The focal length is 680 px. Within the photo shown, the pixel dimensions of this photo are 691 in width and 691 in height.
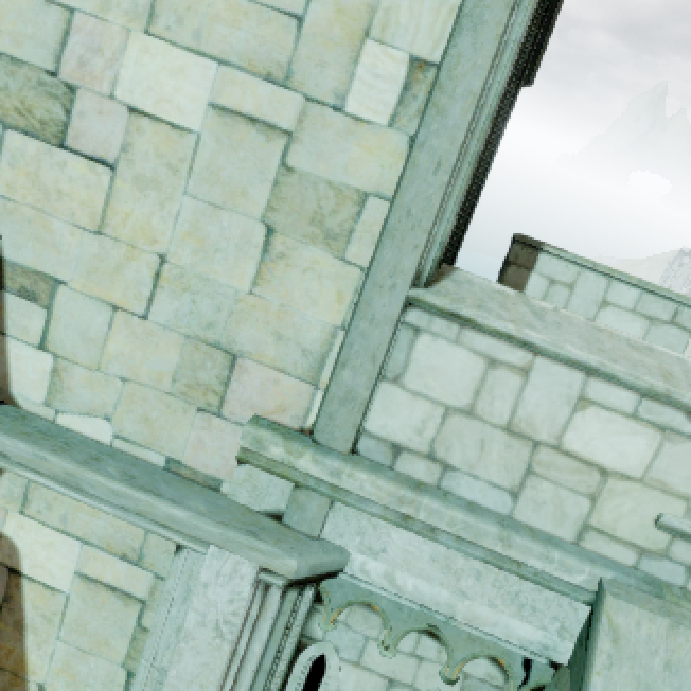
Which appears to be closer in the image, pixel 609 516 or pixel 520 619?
pixel 609 516

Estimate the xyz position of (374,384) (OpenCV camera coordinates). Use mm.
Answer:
(209, 233, 4556)

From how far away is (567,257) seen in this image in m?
7.26

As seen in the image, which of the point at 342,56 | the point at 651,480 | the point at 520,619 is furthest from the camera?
the point at 520,619

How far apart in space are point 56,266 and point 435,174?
108 inches

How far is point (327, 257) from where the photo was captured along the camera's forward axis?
443cm

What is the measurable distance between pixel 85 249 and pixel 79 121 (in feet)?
2.81

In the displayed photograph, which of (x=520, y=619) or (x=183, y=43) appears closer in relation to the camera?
(x=183, y=43)

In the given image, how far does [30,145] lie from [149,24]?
119cm

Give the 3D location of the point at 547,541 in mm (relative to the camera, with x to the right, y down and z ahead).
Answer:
(1345, 1256, 4544)

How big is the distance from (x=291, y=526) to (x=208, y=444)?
2.67ft

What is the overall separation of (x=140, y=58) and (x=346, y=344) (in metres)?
2.28

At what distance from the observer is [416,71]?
392 centimetres

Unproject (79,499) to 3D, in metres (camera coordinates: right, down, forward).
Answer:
(-1.76, 0.99, 5.08)

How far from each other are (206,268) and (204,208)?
1.31 feet

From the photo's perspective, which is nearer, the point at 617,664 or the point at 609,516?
the point at 617,664

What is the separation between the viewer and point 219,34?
4164 millimetres

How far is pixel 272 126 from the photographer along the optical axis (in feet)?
14.0

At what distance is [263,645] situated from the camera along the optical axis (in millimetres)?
5288

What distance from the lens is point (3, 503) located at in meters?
5.67

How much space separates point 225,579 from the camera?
16.2ft

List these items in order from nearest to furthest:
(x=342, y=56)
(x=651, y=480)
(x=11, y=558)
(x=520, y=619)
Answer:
(x=342, y=56), (x=651, y=480), (x=520, y=619), (x=11, y=558)

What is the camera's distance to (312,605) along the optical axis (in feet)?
18.0
